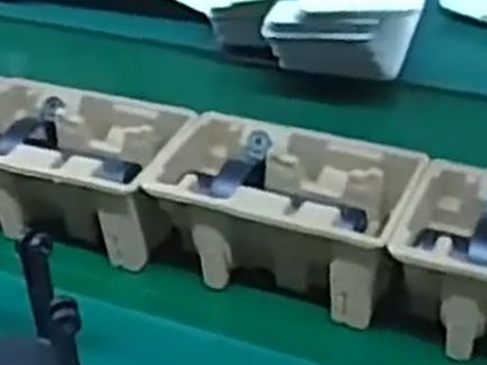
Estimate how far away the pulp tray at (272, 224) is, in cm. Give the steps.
Opposite edges: (144, 173), (387, 241)
True size ≈ 23.1 cm
Apparent size = sqrt((387 - 144)^2 + (241 - 173)^2) = 252 px
Focal length ≈ 870 px
Depth = focal length * true size / apparent size = 870 * 23.1 / 252 = 79.8 cm
